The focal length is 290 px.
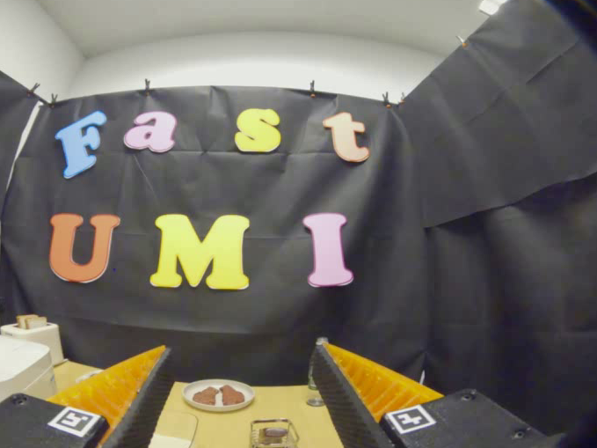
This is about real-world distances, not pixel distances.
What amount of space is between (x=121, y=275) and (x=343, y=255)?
850 millimetres

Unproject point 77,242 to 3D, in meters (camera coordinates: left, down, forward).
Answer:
(0.851, 0.073, 0.857)

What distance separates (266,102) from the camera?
1249 millimetres

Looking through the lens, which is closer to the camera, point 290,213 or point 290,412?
point 290,412

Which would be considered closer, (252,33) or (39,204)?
(39,204)

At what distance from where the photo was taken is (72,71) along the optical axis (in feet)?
4.972

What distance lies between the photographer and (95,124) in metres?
0.998

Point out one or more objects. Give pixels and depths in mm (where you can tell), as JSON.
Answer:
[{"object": "small wire chopstick holder", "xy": [274, 444]}, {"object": "clear rectangular plastic box", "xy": [171, 446]}, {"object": "round white plate", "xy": [218, 395], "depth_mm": 636}]

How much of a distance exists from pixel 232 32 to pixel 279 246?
7.126 ft

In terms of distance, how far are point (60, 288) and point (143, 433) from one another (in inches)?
43.84

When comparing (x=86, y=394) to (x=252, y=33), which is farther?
(x=252, y=33)

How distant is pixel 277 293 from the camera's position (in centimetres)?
100.4

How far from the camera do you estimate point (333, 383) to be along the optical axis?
0.120 m

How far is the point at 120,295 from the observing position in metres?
0.858

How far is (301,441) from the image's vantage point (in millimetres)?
433

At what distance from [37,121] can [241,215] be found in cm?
123.7

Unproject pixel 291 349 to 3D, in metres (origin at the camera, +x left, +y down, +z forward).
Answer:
(0.007, 0.527, 0.962)

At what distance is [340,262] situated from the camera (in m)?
1.073
